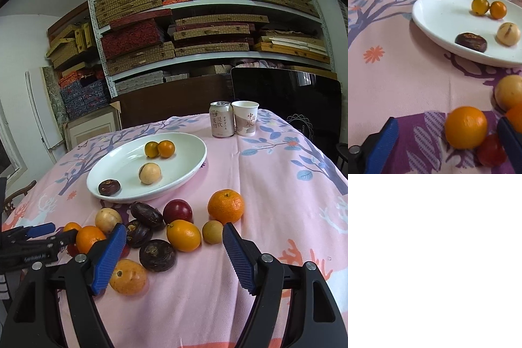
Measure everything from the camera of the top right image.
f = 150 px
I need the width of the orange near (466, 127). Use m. Approximately 0.035 m.
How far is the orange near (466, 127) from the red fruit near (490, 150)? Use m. My estimate is 0.028 m.
